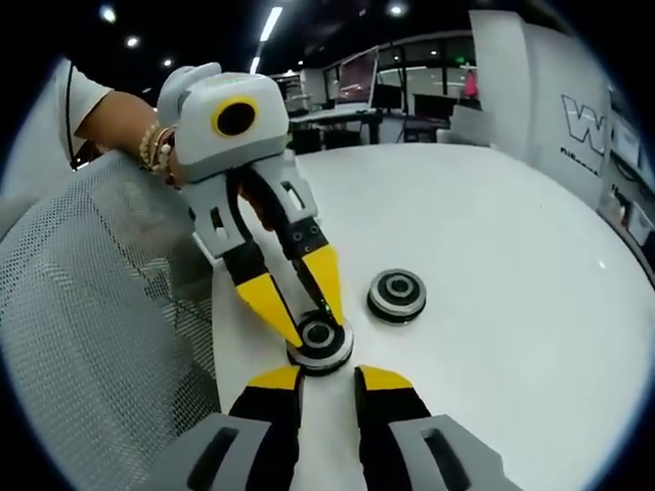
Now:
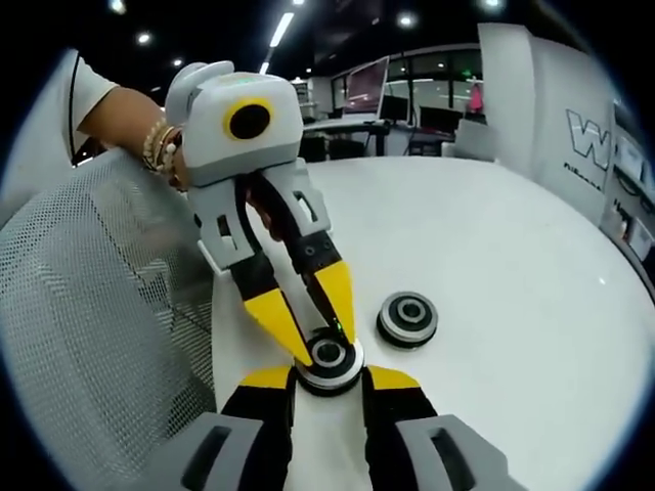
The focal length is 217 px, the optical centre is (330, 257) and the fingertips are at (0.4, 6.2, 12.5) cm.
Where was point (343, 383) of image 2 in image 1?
[332, 363]
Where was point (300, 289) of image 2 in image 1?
[291, 275]
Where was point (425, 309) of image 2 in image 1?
[413, 284]
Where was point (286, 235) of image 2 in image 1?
[277, 225]
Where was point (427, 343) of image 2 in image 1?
[416, 317]
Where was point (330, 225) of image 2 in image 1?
[317, 212]
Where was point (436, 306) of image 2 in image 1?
[424, 281]
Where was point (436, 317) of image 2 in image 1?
[424, 292]
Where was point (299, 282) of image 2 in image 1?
[289, 268]
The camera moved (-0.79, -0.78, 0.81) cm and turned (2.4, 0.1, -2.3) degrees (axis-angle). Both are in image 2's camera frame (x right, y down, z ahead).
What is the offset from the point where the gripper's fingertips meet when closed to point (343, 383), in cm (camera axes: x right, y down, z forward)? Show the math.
Same point in image 1: (332, 363)
Lens distortion: too large to triangulate
Depth by eye ~ 10.5 cm
Right of the camera ~ 0.7 cm
Down from the camera ~ 6.9 cm
From the fingertips = (right, down, depth) - fingertips = (0.7, 6.9, 10.5) - (0.4, 6.2, 12.5) = (0.3, 0.7, -2.0) cm
Between the fingers? yes
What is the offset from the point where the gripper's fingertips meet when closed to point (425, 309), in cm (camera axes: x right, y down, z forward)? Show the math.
Same point in image 1: (413, 284)
Lens distortion: too large to triangulate
Depth by eye ~ 13.6 cm
Right of the camera ~ 6.5 cm
Down from the camera ~ 3.6 cm
From the fingertips = (right, down, depth) - fingertips = (6.5, 3.6, 13.6) - (0.4, 6.2, 12.5) = (6.1, -2.6, 1.1) cm
Between the fingers? no
